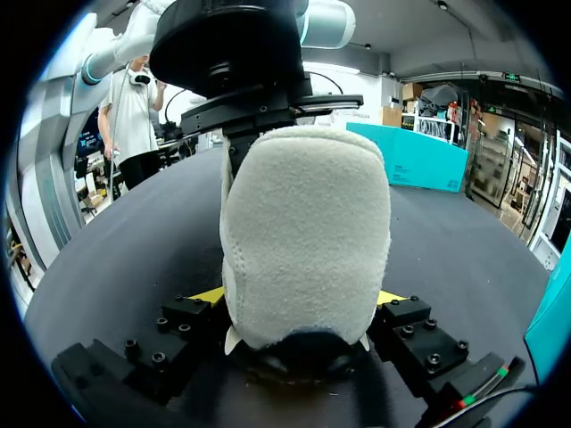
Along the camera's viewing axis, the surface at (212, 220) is 0.232m out.
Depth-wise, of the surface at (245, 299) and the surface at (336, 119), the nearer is the surface at (245, 299).
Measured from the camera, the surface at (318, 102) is 0.101m away.
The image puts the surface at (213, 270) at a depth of 0.155m.
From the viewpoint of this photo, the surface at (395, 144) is 0.359m away.
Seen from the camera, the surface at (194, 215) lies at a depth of 0.241m.
